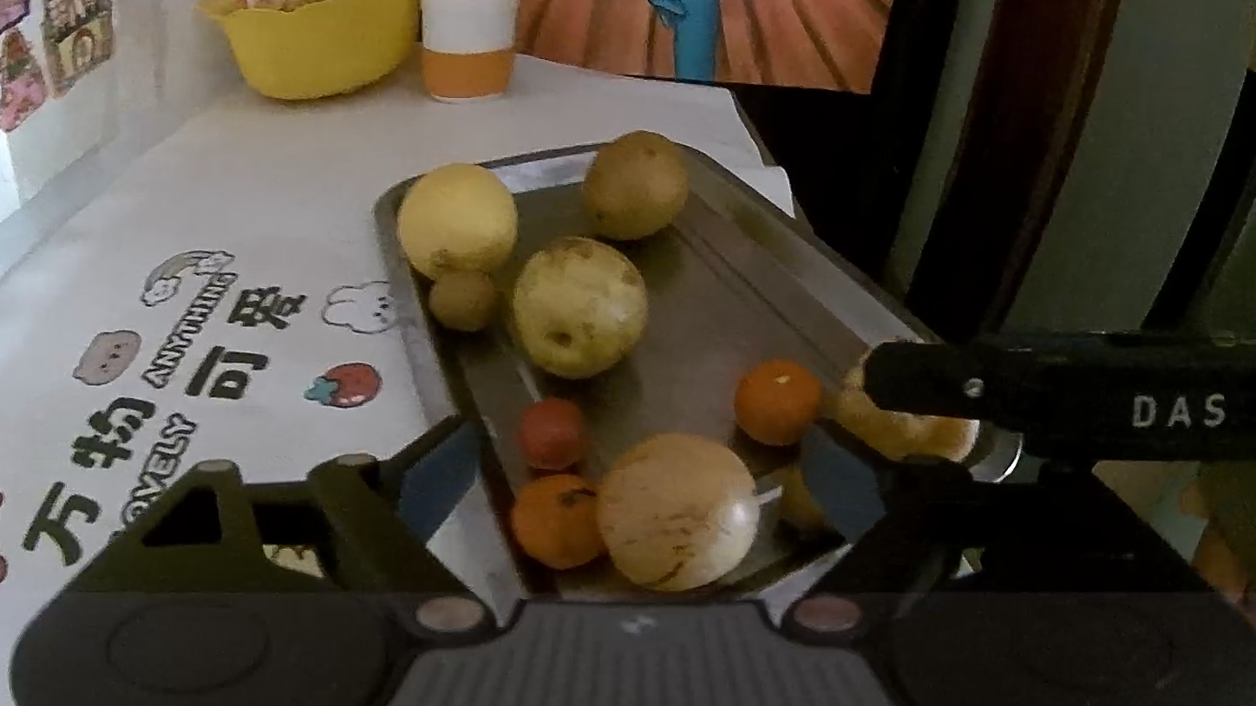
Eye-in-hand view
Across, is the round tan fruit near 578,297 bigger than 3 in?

No

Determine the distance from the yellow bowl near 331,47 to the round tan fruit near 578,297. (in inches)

It's about 14.0 in.

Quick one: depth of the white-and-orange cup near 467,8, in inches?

Somewhere near 18.1 in.

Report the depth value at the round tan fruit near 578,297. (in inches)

Estimated at 8.8 in.

